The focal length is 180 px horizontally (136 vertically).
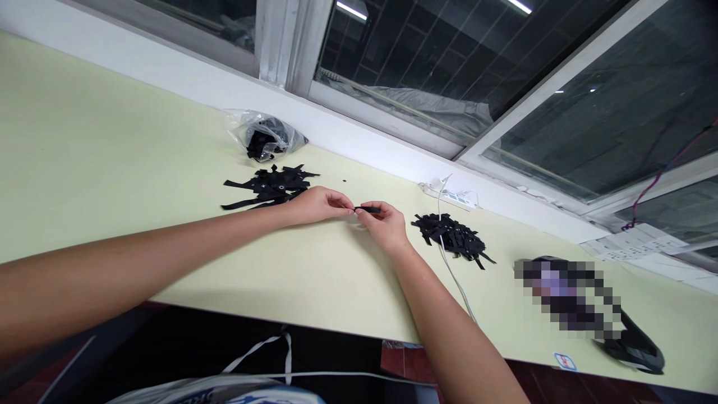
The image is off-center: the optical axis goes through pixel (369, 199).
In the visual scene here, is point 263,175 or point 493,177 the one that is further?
point 493,177

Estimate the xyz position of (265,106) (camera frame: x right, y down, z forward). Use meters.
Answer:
(-0.330, -0.394, 0.572)

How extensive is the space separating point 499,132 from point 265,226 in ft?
2.567

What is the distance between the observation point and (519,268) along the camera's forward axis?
0.485m

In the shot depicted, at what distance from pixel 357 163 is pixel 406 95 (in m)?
0.462

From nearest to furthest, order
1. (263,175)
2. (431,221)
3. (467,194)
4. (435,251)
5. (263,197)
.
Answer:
1. (263,197)
2. (263,175)
3. (435,251)
4. (431,221)
5. (467,194)

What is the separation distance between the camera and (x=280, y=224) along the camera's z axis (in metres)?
0.257

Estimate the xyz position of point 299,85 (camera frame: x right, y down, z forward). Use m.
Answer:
(-0.234, -0.512, 0.606)

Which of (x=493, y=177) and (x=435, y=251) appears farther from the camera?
(x=493, y=177)

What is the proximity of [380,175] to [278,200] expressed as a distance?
40.5 cm

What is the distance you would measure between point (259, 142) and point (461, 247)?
0.633m

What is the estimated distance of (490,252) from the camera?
1.699 feet

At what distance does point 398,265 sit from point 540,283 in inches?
16.76

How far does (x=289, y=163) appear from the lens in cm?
48.0

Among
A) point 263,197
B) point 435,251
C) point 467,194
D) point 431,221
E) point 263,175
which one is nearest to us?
point 263,197

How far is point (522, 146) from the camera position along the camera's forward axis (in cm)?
130.5

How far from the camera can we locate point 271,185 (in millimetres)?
372

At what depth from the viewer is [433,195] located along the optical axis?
2.202 feet

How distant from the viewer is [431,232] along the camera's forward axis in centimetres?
46.2

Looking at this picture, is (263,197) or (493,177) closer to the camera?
(263,197)

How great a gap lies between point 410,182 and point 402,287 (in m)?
0.523

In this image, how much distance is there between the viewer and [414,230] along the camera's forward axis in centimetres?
46.2

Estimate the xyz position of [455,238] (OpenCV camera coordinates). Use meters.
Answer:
(0.220, 0.130, 0.459)
